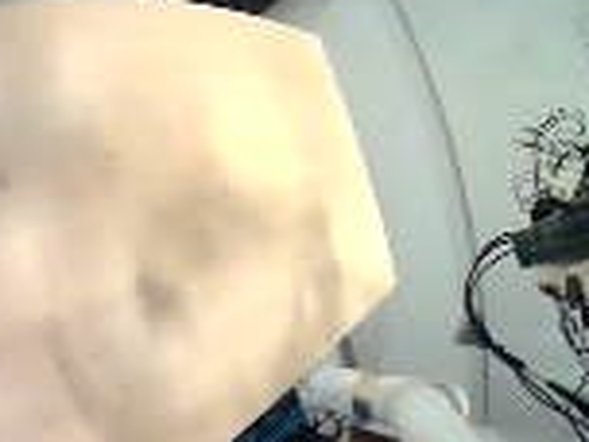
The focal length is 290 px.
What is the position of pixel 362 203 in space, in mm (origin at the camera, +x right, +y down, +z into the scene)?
(179, -50, 767)

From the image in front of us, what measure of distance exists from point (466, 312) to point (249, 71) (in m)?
0.58

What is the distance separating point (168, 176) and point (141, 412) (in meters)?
0.33

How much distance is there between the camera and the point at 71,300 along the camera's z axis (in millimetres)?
279

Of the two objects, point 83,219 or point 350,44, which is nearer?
point 83,219

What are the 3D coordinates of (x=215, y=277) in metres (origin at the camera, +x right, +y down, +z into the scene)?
(-0.121, 0.082, 0.423)

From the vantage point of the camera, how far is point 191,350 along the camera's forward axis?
1.207ft

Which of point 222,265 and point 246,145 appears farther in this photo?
point 246,145

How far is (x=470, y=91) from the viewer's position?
93.9 centimetres

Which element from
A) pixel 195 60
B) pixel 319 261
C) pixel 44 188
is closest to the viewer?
pixel 44 188

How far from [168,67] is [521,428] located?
6.264 ft

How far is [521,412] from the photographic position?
0.95m

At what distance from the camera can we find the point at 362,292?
691 mm

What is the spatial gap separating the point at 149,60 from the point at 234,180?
0.24m

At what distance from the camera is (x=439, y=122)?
41.14 inches

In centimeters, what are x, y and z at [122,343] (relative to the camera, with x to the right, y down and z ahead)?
(-21.8, 14.4, 30.7)

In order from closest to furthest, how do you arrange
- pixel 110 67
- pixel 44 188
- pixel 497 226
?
pixel 44 188
pixel 110 67
pixel 497 226

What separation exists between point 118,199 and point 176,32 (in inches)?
12.82

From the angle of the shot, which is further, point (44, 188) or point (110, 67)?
point (110, 67)

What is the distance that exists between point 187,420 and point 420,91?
126.1 cm

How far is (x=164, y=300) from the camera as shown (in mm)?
362

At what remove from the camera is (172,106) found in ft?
1.41

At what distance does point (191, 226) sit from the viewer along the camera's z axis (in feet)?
1.36
